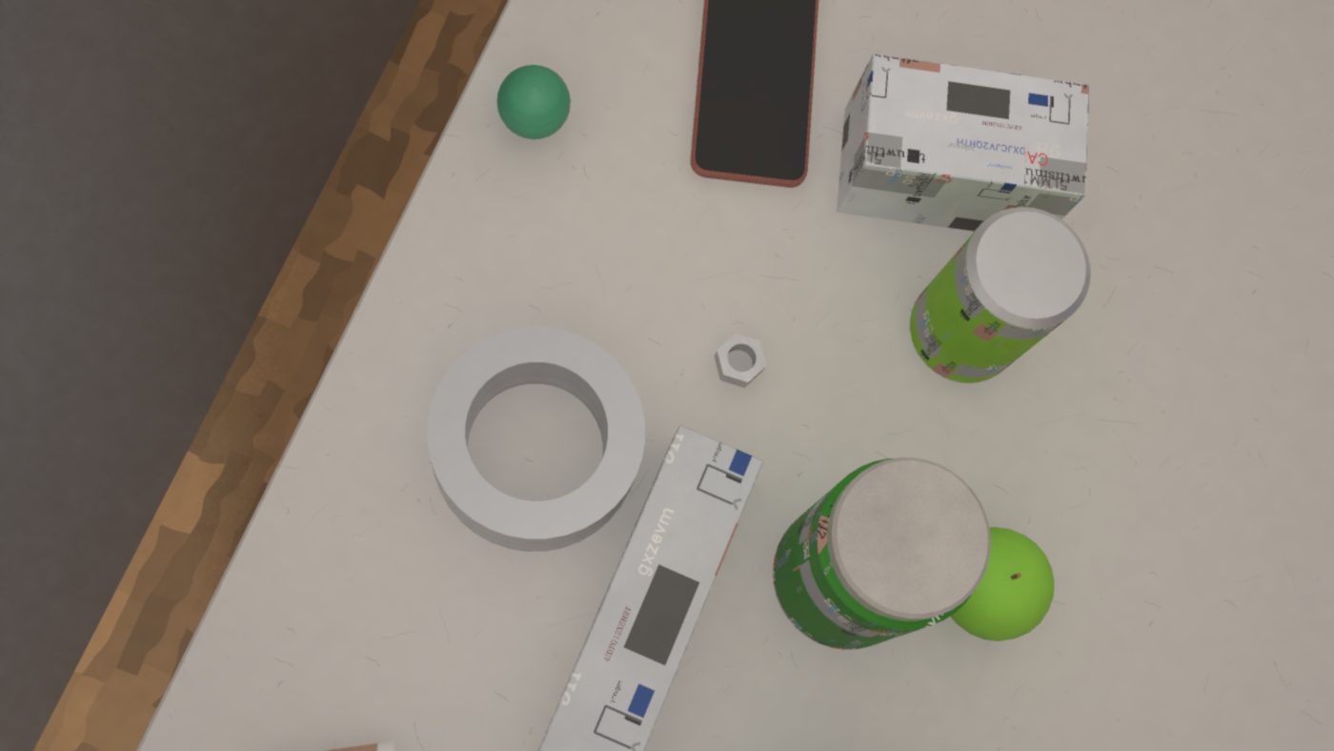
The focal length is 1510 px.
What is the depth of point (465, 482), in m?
0.79
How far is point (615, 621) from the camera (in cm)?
78.4
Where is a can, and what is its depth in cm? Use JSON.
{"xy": [1000, 294], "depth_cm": 76.8}
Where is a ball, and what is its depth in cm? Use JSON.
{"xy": [534, 102], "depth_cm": 85.6}
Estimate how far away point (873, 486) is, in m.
0.70
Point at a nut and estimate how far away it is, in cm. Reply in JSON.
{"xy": [743, 346], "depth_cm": 86.6}
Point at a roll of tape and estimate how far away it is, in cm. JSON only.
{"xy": [546, 367], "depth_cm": 82.1}
